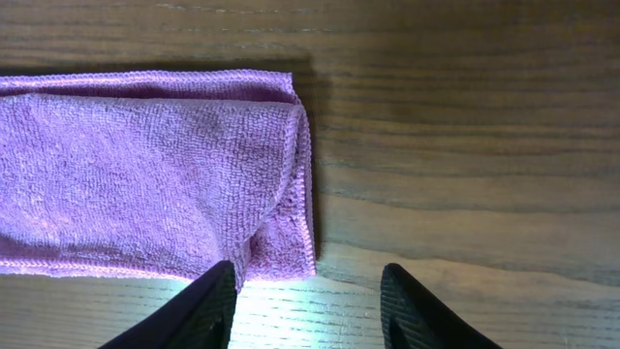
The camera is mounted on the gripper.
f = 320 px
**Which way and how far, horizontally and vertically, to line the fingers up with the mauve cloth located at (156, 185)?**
7.0 centimetres left, then 0.6 centimetres up

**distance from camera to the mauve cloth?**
roughly 14.5 centimetres

